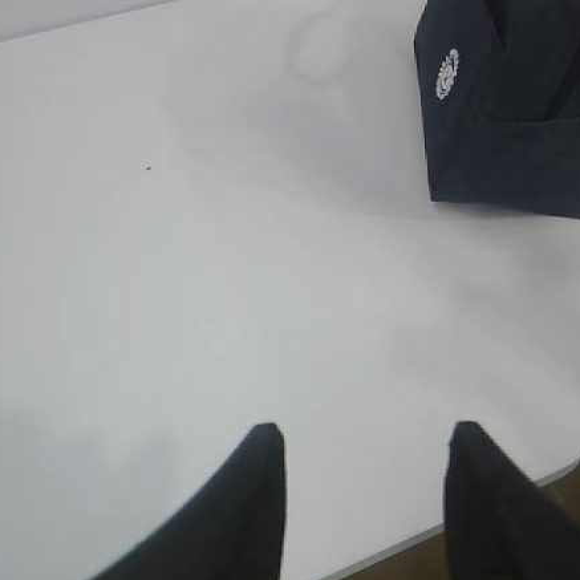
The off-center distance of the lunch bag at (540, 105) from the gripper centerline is 11.1 centimetres right.
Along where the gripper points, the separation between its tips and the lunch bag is 32.0 centimetres.
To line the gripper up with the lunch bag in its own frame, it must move 3.8 centimetres up.
